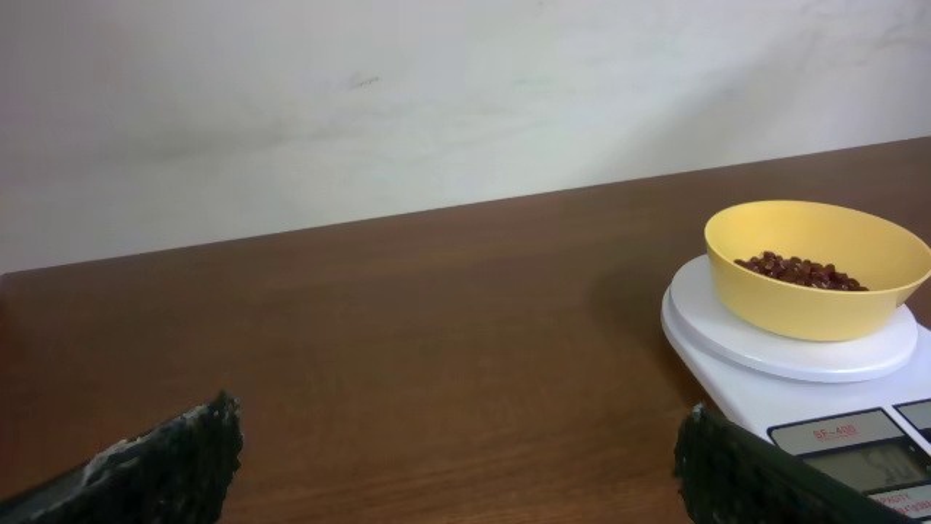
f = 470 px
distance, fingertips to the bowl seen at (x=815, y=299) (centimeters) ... 25.4
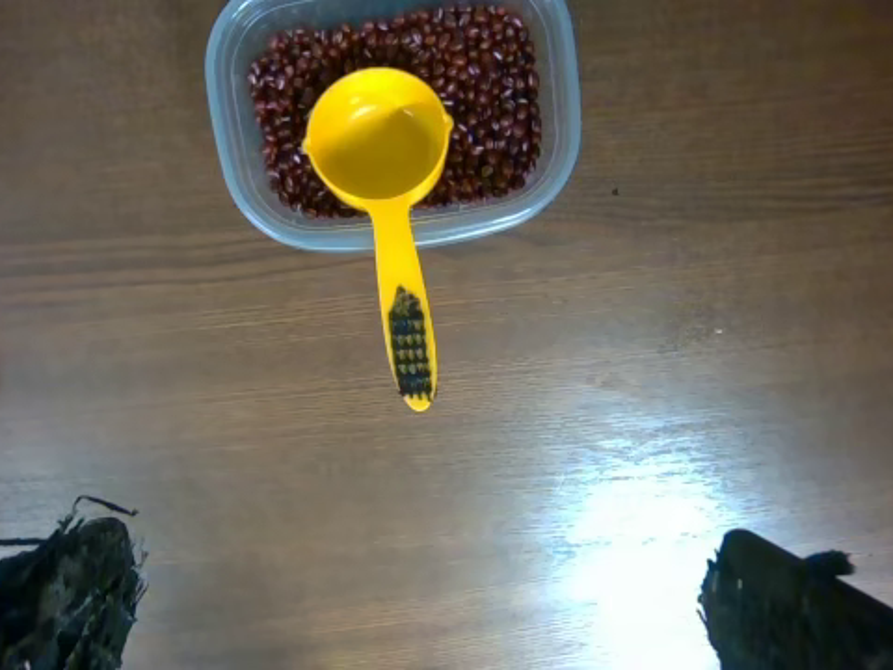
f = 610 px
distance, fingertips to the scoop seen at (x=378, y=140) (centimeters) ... 22.4
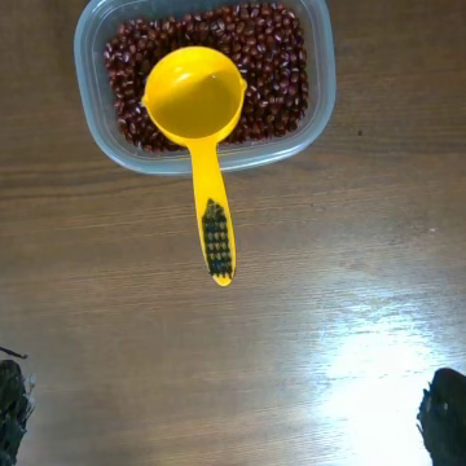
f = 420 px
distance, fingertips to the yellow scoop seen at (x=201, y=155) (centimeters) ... 19.1
